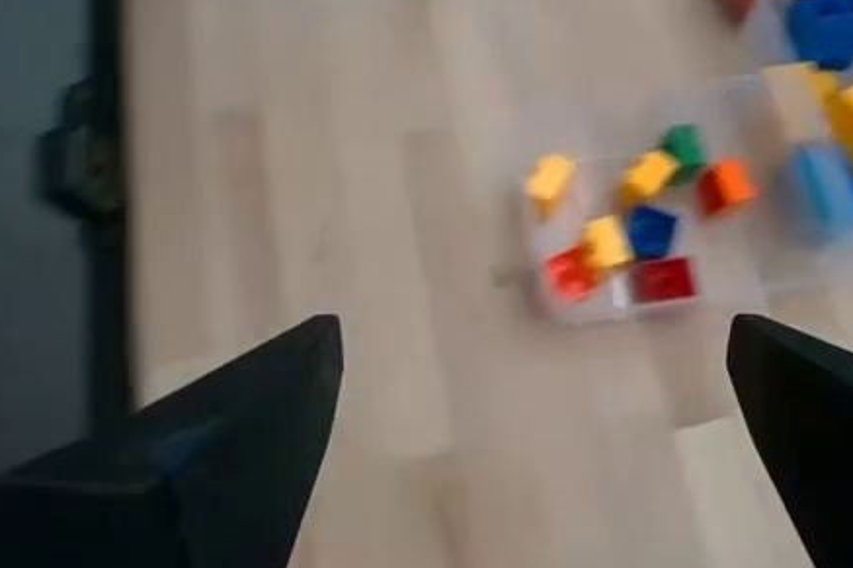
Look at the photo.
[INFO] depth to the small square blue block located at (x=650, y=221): 17 inches
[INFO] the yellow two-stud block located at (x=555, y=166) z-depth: 17 inches
